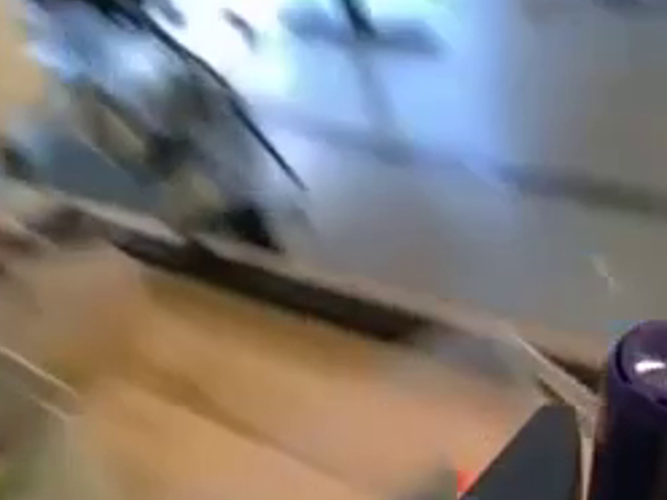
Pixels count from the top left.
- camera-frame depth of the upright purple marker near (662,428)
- 6.6 cm, roughly.
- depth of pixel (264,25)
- 410.4 cm, roughly.
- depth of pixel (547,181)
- 244.3 cm, roughly.
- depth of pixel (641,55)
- 292.7 cm, roughly.
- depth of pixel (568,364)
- 47.8 cm, roughly.
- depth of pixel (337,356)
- 56.7 cm, roughly.
